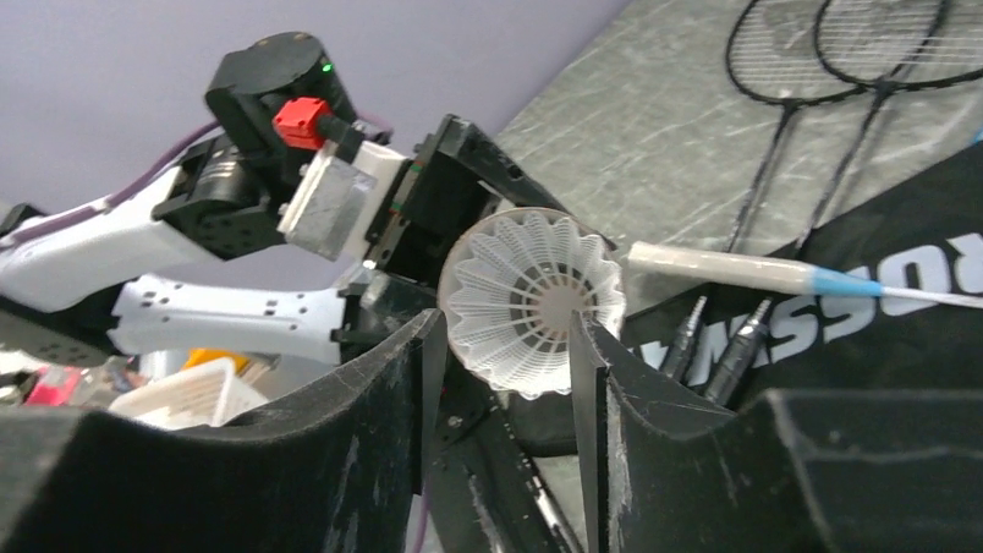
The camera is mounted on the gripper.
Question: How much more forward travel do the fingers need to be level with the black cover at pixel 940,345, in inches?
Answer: 4 inches ahead.

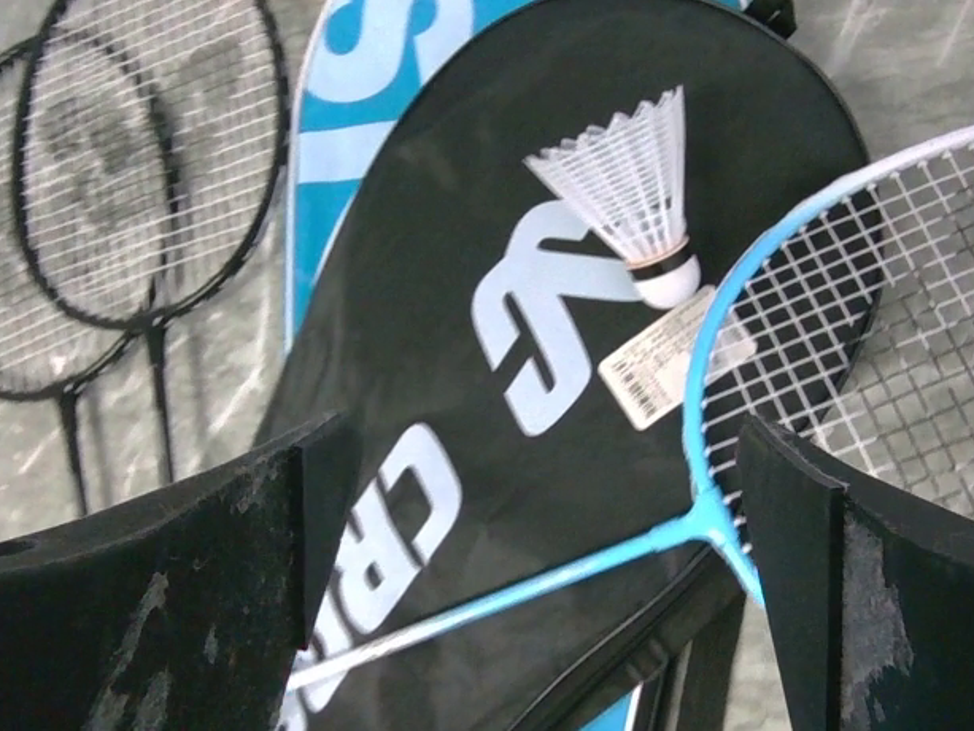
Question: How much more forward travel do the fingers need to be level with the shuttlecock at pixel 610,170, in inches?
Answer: 5 inches ahead.

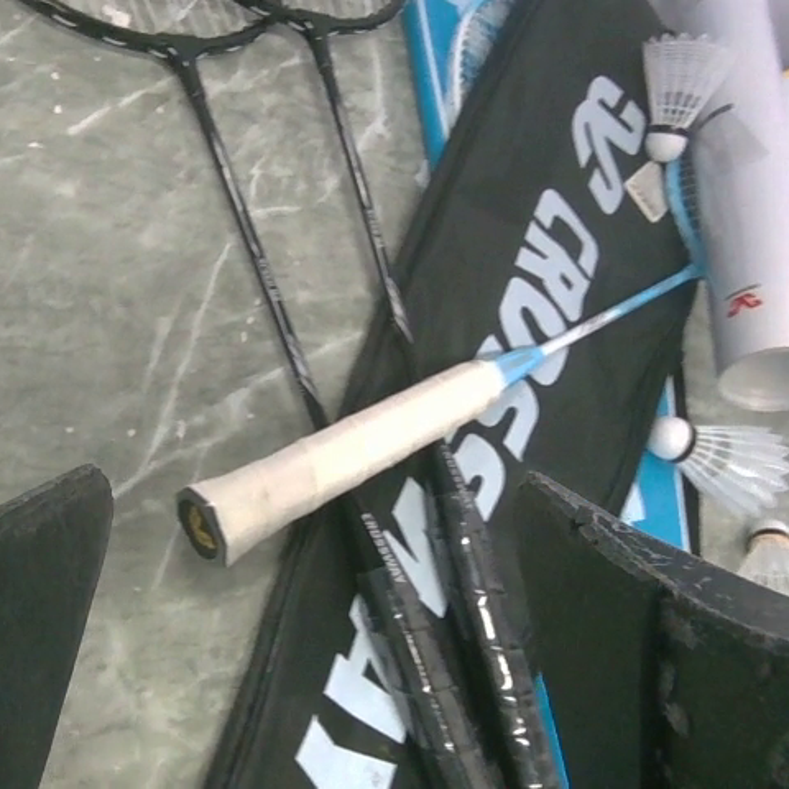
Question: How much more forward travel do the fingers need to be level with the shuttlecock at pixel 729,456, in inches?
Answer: 6 inches ahead.

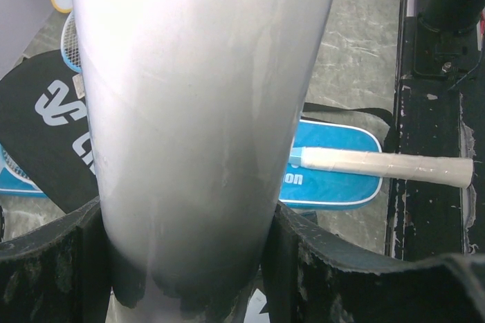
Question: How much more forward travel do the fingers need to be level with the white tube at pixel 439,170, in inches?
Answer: 4 inches ahead.

